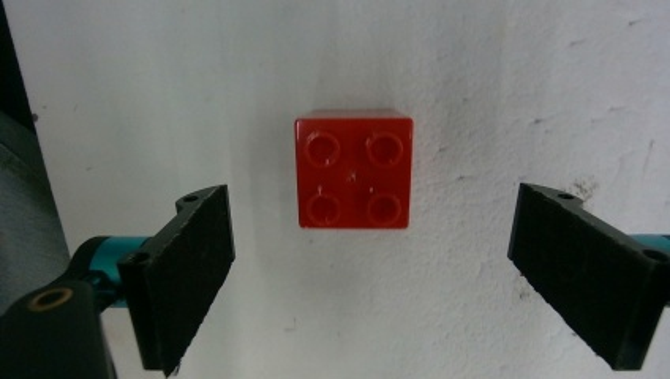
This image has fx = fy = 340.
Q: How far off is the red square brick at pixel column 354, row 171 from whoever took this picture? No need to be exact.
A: It's about 4 inches away.
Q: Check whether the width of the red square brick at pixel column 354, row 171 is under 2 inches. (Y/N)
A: Y
